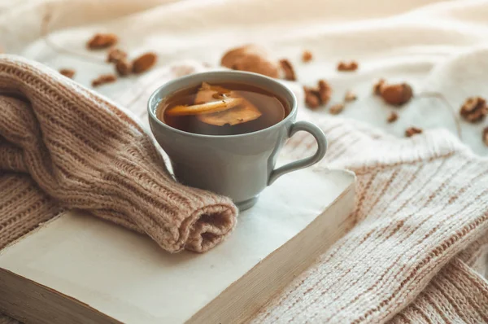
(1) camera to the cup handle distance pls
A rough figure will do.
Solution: Around 55 centimetres
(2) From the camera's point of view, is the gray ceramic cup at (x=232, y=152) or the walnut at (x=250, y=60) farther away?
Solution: The walnut
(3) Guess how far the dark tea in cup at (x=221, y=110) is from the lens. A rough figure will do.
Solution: Around 54 centimetres
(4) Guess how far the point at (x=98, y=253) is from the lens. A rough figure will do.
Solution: Around 53 centimetres
